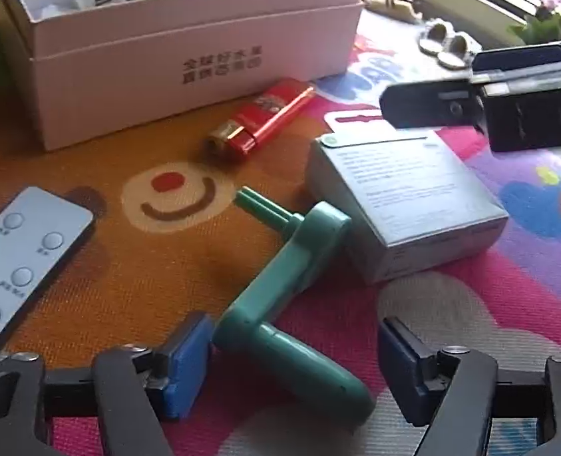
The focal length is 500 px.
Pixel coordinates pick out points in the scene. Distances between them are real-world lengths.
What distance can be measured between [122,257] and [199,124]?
0.095 meters

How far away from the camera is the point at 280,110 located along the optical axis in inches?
10.07

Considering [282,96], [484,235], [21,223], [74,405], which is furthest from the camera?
[282,96]

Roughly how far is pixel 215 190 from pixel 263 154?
36mm

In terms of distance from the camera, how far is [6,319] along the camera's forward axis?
150 millimetres

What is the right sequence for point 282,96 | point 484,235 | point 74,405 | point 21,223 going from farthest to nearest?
point 282,96
point 484,235
point 21,223
point 74,405

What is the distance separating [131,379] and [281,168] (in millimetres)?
163

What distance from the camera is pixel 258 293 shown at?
160 millimetres

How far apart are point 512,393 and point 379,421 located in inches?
2.83

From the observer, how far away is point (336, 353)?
17.0cm

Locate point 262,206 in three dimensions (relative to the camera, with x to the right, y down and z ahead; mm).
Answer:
(-7, -8, 188)

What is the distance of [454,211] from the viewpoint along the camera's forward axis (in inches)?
7.76

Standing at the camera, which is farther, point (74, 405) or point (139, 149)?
point (139, 149)

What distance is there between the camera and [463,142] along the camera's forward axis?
0.278 meters

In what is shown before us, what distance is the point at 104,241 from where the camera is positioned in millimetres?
191

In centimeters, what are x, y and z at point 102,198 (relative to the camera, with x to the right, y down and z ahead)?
(-7.7, -1.3, 20.6)

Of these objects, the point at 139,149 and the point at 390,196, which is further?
the point at 139,149

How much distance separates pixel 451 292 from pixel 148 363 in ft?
0.449

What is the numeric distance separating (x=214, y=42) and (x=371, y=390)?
17.8 centimetres

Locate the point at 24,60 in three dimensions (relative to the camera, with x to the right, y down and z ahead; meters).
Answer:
(-0.120, -0.077, 0.202)

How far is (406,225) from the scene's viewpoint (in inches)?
7.35

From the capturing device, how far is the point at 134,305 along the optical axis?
17.2 centimetres

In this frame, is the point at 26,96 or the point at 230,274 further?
the point at 26,96
